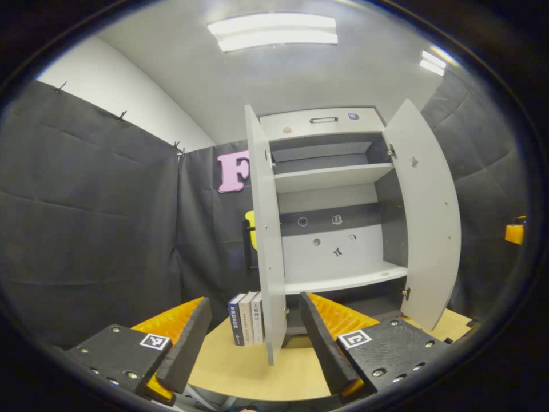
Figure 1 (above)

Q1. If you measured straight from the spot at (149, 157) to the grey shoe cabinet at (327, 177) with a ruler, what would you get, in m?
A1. 1.280

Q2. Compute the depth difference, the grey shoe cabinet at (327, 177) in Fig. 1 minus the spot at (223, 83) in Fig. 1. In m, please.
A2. -0.982

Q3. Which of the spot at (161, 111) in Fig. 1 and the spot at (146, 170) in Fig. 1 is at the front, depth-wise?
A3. spot at (146, 170) in Fig. 1

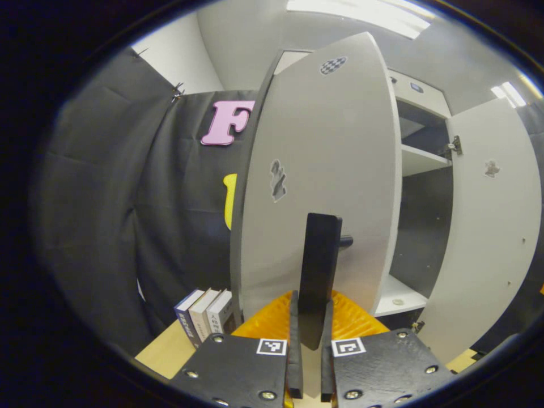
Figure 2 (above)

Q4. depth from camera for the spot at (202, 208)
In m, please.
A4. 0.201

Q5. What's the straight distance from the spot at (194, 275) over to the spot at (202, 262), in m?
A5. 0.025

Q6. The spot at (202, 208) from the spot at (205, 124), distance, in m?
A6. 0.121

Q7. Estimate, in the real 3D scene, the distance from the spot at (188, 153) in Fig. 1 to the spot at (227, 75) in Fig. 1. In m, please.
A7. 1.262

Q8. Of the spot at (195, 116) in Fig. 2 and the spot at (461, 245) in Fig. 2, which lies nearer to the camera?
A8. spot at (461, 245) in Fig. 2

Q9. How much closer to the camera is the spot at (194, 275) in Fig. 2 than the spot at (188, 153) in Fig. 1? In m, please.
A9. 0.954

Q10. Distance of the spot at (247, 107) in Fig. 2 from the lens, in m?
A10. 0.205

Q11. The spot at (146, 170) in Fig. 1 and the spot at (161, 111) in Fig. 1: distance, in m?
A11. 1.108

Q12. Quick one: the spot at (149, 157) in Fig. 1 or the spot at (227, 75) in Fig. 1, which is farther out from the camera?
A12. spot at (227, 75) in Fig. 1

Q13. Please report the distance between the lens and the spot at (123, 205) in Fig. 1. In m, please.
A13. 0.857

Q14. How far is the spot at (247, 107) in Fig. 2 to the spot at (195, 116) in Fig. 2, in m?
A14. 0.073

